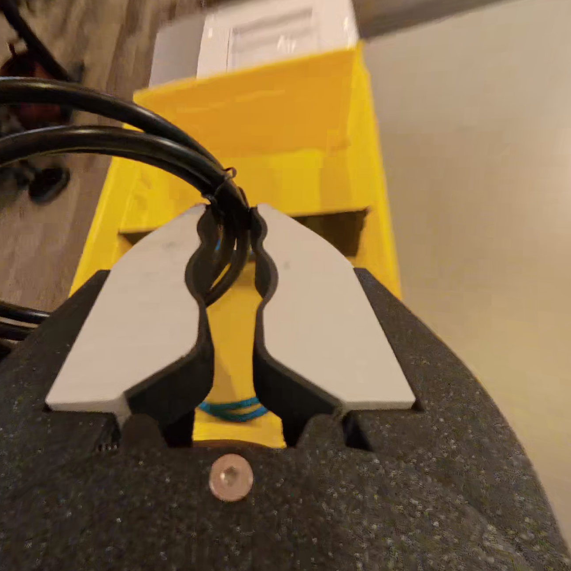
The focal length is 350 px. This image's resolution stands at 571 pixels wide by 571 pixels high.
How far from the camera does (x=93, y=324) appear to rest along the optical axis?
7.4 centimetres

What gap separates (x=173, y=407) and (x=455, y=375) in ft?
0.180

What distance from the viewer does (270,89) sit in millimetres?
305

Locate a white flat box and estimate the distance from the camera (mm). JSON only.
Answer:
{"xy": [273, 28], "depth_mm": 462}

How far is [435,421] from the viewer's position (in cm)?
6.9

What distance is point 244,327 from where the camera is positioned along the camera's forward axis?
0.312 meters

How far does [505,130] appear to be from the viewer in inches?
13.51

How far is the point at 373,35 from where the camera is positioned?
0.422m

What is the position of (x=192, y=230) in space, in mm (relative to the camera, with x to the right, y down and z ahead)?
(-29, -17, 104)

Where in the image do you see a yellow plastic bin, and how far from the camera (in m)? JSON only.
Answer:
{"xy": [250, 125], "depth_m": 0.339}

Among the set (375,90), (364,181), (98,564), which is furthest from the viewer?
(375,90)

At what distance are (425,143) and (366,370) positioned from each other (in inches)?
13.39

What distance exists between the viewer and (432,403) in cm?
7.1

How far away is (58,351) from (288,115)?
1.059 feet

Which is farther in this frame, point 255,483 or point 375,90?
point 375,90

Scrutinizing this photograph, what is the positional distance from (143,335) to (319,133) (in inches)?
13.07

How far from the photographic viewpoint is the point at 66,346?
69 mm

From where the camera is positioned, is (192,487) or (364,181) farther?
(364,181)

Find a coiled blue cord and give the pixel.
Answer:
(230, 410)

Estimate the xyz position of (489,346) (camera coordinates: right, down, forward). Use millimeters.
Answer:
(140, 39, 282)
